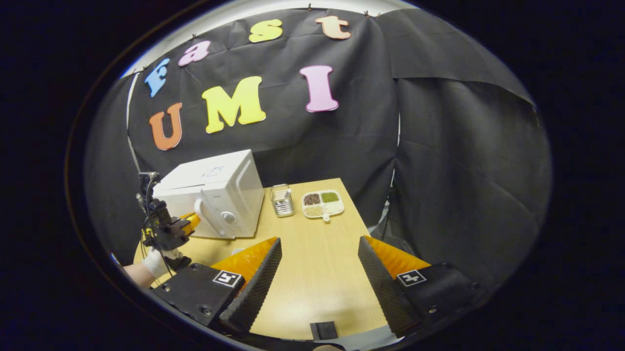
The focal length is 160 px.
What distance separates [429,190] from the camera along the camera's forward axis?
2.291 feet

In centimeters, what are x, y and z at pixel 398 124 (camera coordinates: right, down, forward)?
(51.1, -38.5, 80.3)

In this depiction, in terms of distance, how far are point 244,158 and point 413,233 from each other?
115.2 cm

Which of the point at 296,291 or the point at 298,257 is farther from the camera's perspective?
the point at 298,257

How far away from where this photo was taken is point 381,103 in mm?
736

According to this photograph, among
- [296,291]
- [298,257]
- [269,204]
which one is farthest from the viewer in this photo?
[269,204]

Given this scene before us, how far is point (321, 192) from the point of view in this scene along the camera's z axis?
0.71 m

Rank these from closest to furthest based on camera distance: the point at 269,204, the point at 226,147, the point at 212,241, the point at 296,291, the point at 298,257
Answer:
1. the point at 296,291
2. the point at 298,257
3. the point at 212,241
4. the point at 269,204
5. the point at 226,147

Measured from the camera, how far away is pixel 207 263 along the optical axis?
14.55 inches

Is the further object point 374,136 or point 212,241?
point 374,136

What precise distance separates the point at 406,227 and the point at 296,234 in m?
0.89

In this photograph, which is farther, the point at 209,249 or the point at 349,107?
the point at 349,107

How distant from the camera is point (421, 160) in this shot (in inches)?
28.13

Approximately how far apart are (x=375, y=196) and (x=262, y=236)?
862mm

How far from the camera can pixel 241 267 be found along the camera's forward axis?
83 millimetres

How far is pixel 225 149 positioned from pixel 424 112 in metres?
1.11

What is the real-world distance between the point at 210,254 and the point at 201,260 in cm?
4.9

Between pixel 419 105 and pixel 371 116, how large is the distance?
291 millimetres

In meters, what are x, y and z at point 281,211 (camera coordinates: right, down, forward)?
(-0.127, 0.139, 0.583)

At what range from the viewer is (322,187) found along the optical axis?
0.77m

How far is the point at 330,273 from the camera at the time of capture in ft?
1.18

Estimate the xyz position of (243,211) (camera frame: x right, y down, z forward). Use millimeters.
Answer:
(-224, 117, 453)

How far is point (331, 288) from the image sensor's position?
312 millimetres
